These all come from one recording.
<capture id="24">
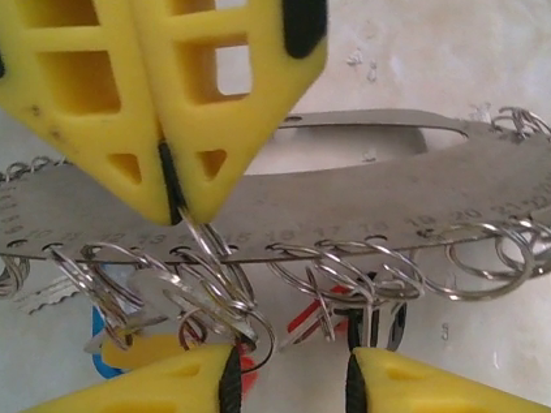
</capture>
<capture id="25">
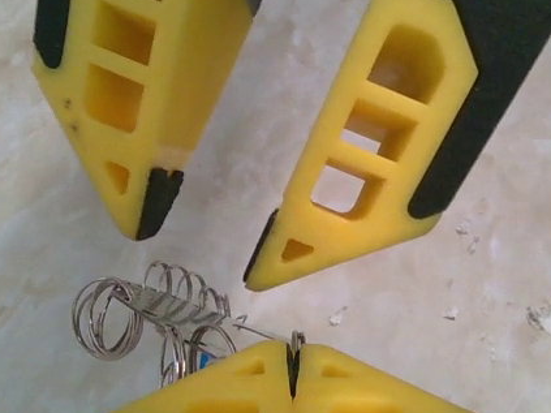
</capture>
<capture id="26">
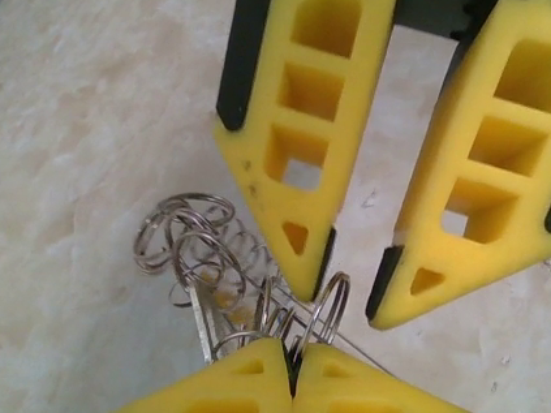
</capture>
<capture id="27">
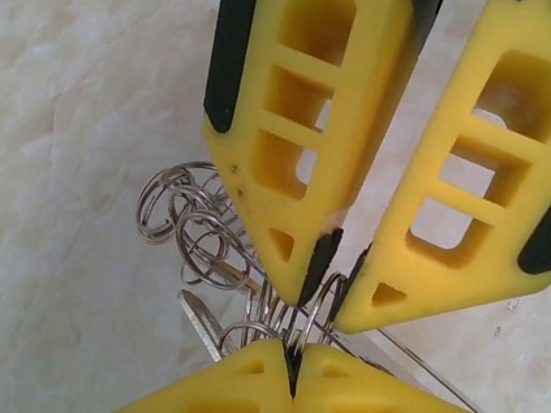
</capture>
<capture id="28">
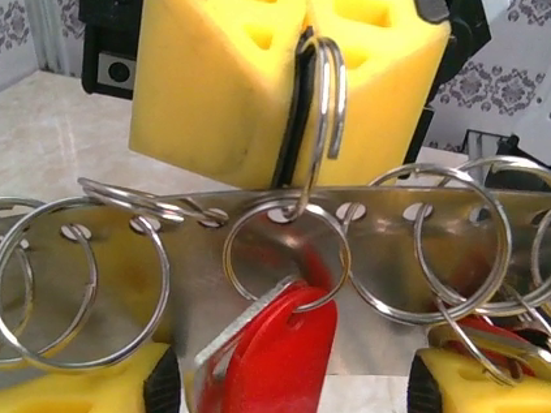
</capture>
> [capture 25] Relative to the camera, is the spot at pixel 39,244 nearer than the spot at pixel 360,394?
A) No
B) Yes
A) No
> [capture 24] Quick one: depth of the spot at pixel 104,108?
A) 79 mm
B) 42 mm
A) 79 mm
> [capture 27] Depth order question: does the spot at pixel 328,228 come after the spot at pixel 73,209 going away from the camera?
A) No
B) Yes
A) No
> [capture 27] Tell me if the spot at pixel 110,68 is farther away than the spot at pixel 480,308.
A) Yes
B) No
A) Yes
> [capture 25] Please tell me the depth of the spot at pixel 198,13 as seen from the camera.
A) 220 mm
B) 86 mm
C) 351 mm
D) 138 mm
B) 86 mm
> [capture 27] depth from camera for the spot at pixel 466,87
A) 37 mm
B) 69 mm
B) 69 mm
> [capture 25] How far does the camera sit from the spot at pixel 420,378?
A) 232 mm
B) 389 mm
A) 232 mm
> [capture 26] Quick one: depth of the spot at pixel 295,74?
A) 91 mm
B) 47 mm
A) 91 mm
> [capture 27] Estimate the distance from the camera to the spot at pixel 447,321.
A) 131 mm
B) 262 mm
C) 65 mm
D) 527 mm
B) 262 mm
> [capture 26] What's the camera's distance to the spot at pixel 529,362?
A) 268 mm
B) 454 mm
A) 268 mm
